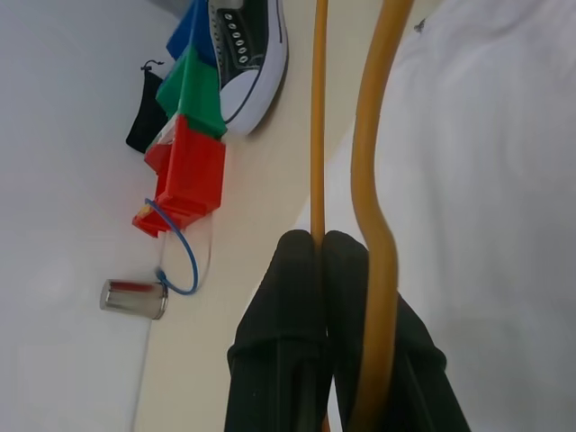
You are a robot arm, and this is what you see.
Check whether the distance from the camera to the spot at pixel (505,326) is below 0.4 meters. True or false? True.
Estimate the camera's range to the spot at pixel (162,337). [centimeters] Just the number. 53.8
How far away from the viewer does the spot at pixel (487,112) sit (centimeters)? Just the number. 18.9
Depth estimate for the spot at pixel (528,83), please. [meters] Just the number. 0.176
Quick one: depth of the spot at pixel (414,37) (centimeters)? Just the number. 22.9
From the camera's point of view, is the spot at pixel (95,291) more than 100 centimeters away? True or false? False.
